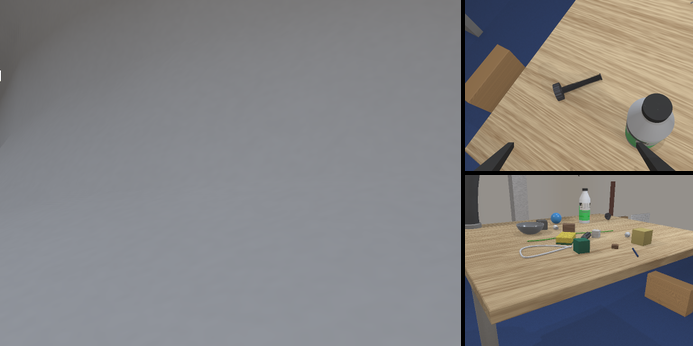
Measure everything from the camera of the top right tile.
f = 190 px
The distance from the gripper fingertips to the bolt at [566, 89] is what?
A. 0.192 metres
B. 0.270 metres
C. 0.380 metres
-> B
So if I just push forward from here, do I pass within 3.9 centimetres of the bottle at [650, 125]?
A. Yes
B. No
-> B
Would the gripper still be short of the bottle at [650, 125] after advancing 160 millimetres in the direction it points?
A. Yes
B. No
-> B
